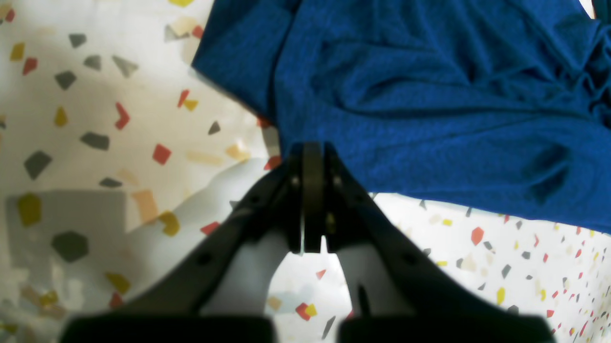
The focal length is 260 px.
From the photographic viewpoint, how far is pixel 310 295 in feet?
0.527

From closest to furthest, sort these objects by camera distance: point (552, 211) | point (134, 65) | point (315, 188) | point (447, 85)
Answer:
point (315, 188), point (134, 65), point (447, 85), point (552, 211)

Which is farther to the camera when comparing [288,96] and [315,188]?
[288,96]

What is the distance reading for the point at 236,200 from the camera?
142 millimetres

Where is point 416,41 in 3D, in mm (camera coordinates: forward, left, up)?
(160, -66, 82)

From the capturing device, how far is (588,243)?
10.35 inches

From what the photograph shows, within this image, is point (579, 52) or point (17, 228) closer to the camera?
point (17, 228)

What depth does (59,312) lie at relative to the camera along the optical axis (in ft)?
0.387

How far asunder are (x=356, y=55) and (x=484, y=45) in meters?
0.103

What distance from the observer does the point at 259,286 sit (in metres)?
0.085

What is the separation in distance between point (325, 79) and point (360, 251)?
104 mm

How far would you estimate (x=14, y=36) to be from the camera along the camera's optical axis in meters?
0.108

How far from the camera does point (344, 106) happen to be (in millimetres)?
149

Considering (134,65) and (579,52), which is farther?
(579,52)

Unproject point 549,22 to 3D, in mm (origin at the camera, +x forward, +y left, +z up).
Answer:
(201, -189, 120)

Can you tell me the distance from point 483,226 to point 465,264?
1.33 inches

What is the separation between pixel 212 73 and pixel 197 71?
0.035 feet

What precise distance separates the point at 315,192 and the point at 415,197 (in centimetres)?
10.5

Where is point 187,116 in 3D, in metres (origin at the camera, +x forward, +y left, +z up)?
(0.132, 0.063, 0.029)

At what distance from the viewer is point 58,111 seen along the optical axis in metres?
0.115

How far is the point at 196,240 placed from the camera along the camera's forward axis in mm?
137

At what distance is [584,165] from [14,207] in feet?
1.290

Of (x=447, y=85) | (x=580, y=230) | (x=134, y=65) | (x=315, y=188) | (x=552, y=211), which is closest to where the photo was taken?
(x=315, y=188)
